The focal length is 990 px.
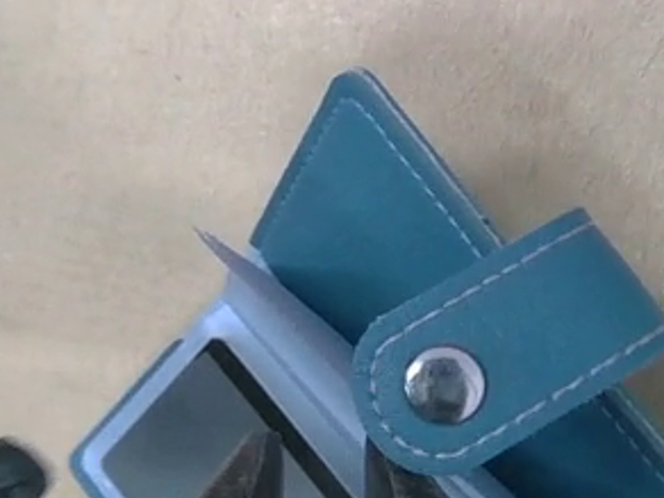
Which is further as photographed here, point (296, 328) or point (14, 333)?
point (14, 333)

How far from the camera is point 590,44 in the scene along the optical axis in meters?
0.171

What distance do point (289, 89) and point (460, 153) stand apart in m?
0.039

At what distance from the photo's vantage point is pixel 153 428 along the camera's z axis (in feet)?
0.731

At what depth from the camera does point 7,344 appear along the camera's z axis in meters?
0.262

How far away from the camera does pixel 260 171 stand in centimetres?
21.0

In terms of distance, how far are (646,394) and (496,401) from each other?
0.230 feet

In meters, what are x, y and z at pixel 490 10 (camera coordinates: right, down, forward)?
(0.028, -0.041, 0.178)

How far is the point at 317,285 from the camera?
0.185m

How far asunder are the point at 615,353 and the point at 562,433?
23mm

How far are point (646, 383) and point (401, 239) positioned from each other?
0.057 metres

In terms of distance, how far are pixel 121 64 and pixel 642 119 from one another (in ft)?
0.372

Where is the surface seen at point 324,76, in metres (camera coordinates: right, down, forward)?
(-0.002, -0.033, 0.198)

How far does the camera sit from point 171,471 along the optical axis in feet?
0.732

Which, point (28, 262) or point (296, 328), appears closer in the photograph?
point (296, 328)

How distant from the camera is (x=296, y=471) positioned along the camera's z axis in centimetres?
20.4

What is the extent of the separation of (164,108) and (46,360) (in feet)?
0.260

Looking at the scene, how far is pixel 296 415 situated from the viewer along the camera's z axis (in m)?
0.201

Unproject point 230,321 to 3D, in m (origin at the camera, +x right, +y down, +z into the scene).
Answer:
(-0.021, 0.015, 0.205)

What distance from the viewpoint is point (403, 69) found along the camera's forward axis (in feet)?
0.621
